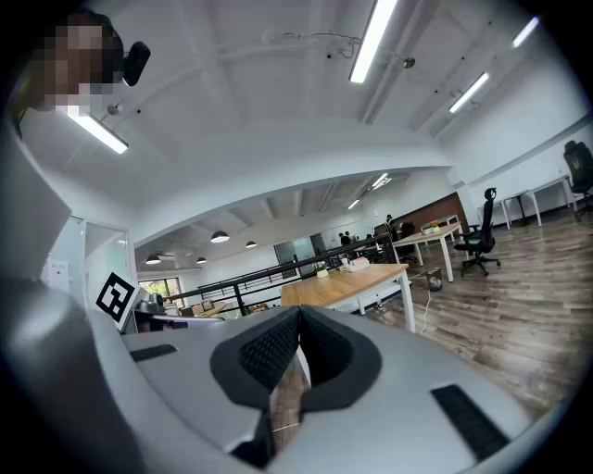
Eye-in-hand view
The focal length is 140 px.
Distance of point (x=288, y=230) from the lens? Round it. Answer: It's about 7.6 meters away.
what depth is point (x=383, y=301) at
Round it. Answer: I'd say 1.9 meters.
What's the distance between point (x=215, y=188) and point (x=248, y=121)? Round it. Answer: approx 1.6 meters
Distance between point (x=383, y=301) and point (x=345, y=279) please
Round it. Answer: ~1.3 meters
Need to know the nearer one: point (x=215, y=188) or point (x=304, y=233). Answer: Point (x=215, y=188), it seems.
What's the distance from my viewpoint to point (x=345, y=279)? Round it. Answer: About 1.2 meters.
Give the depth of point (x=285, y=123) relative to the camera. Round it. Answer: Estimated at 2.4 meters.
I'd like the distance from the camera to point (x=248, y=121). Round it. Answer: It's roughly 2.4 meters from the lens.
